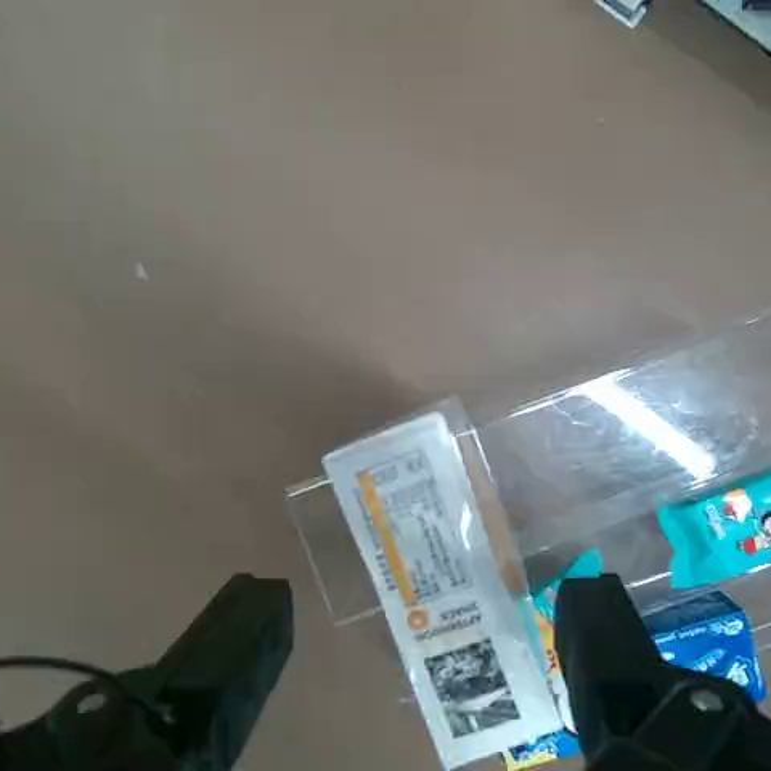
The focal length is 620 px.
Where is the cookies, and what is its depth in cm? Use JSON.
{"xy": [432, 593], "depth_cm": 17.0}
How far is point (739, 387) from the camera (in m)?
0.327
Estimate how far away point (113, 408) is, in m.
0.480
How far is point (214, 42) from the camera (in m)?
0.469
